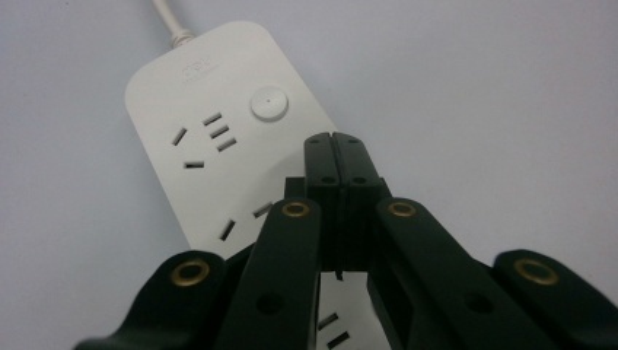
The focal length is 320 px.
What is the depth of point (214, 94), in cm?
13.0
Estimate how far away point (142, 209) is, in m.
0.148
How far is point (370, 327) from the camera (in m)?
0.101
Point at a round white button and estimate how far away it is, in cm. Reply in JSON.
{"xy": [268, 99], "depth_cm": 12.6}
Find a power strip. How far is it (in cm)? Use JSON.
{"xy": [226, 113], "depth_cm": 12.7}
